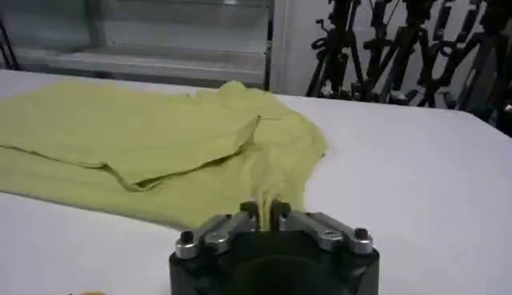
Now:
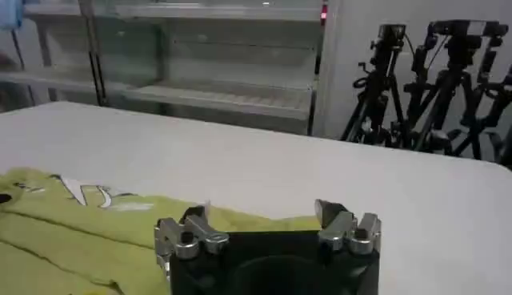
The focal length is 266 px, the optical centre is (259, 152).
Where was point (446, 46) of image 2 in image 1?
[404, 0]
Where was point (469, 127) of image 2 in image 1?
[425, 87]
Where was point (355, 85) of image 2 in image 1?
[313, 46]
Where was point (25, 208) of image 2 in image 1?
out of view
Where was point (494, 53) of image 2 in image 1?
[449, 8]
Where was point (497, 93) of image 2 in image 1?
[450, 51]
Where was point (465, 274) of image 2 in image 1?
[458, 235]
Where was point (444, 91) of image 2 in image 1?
[403, 48]
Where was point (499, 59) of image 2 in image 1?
[452, 17]
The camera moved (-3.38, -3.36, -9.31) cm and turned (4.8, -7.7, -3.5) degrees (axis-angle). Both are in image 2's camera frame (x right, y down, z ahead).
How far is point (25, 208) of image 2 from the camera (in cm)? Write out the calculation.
Same point in image 1: out of view, so can't triangulate
Depth ≈ 34.6 cm
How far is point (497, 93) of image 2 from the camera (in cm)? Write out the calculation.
Same point in image 1: (450, 51)
Lens distortion: small
Corrected for the turn = (450, 51) rotated by (-4.8, 7.7, 3.5) degrees = (510, 80)
Parallax in x = 510 − 497 = 13 px
Pixels from centre = 510 − 259 = 251 px
Depth = (focal length × move right − pixels from centre × move ahead) ÷ parallax = (266 × (-3.38) − 251 × (-9.31)) ÷ 13 = (-899.08 − (-2336.81)) ÷ 13 = 1437.73 ÷ 13 = 110.6 cm
